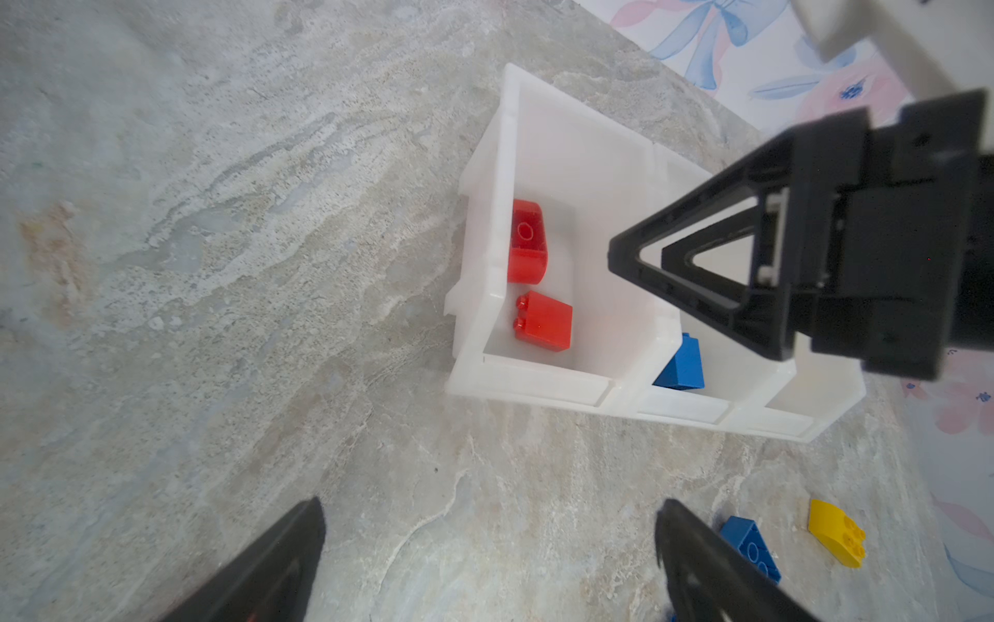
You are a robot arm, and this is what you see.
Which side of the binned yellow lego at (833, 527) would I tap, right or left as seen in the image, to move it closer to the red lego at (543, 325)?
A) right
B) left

A

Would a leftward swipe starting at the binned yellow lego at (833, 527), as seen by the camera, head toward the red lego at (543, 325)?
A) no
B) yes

B

